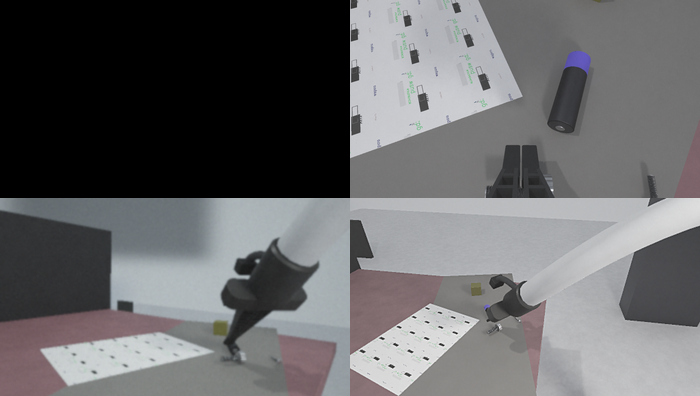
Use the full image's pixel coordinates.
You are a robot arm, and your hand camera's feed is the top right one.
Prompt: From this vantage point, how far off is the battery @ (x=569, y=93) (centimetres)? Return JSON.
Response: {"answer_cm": 16.6}

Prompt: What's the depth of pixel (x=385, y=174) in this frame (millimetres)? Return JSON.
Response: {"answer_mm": 159}

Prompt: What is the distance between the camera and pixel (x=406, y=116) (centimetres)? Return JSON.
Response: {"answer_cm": 18.1}

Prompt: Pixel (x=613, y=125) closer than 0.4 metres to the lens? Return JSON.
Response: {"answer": true}

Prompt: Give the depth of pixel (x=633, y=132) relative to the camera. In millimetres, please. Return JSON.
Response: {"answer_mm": 172}

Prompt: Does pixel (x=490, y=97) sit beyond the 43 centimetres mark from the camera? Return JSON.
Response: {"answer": false}

